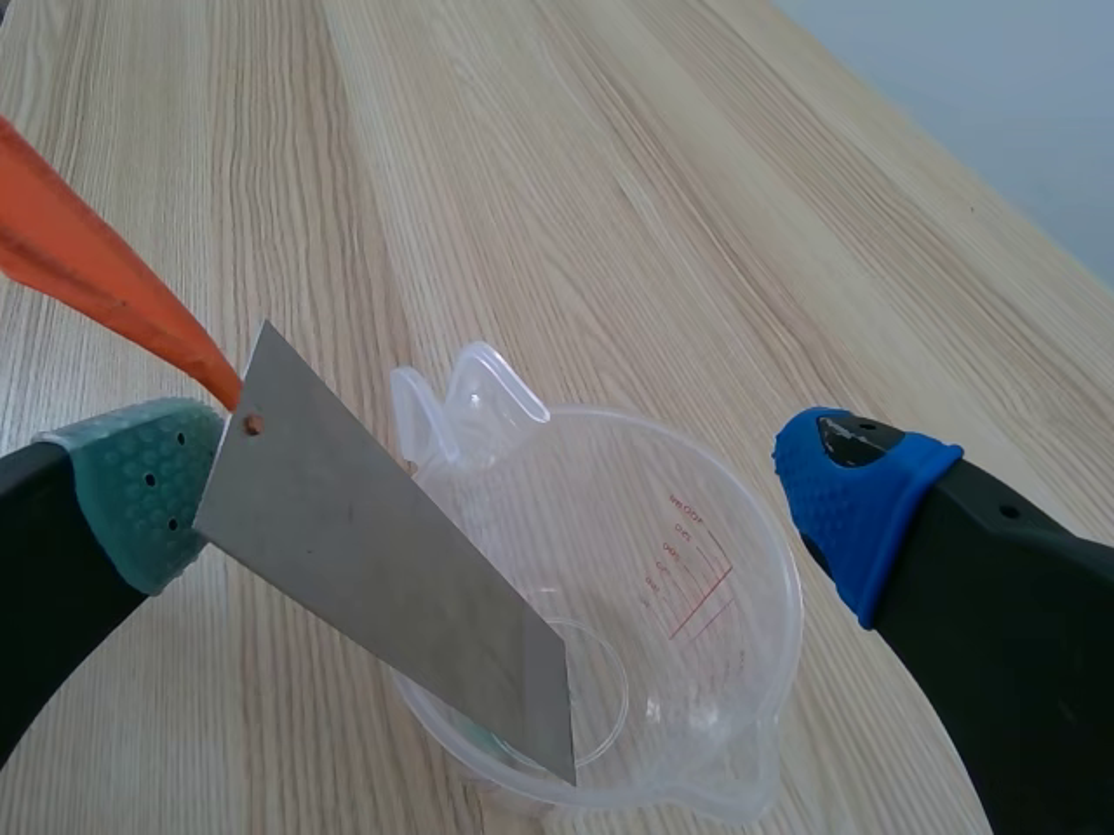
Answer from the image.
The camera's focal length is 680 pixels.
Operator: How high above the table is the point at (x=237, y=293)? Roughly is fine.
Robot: 0cm
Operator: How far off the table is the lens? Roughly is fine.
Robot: 22cm
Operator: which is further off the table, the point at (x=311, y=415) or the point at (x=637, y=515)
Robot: The point at (x=311, y=415)
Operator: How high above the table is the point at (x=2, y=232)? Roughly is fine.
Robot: 17cm
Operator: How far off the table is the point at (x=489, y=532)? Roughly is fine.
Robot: 5cm
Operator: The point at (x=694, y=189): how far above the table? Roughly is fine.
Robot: 0cm
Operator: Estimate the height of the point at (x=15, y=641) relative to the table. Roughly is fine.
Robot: 14cm
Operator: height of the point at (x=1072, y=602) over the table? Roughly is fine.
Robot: 17cm
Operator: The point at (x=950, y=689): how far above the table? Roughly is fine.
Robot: 14cm
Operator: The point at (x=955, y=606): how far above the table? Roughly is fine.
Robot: 15cm
